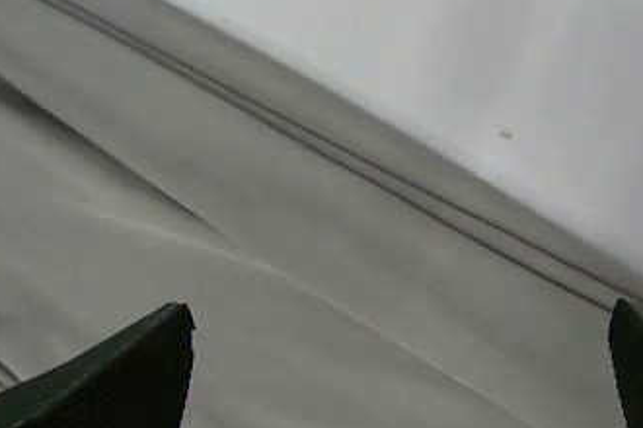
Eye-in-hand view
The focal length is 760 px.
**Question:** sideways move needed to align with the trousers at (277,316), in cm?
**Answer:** left 5.0 centimeters

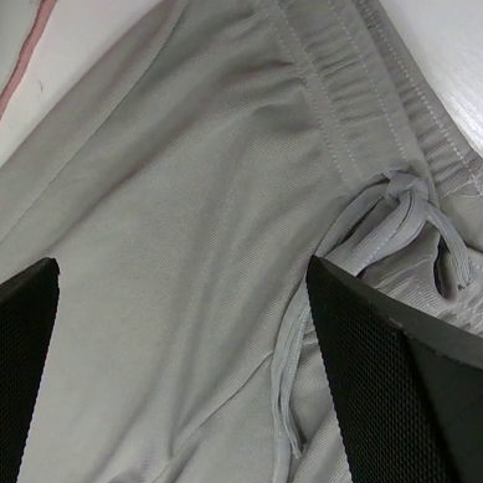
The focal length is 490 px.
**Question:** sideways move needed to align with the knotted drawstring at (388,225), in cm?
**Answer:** right 8.5 centimeters

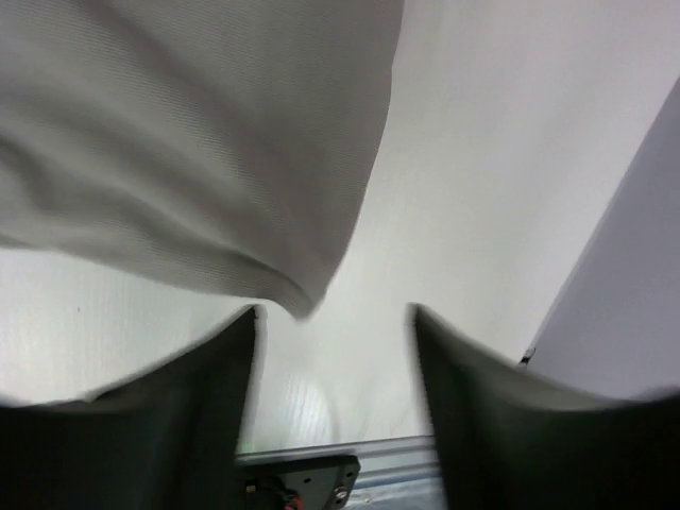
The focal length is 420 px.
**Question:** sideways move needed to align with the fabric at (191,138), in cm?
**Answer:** left 6.9 centimeters

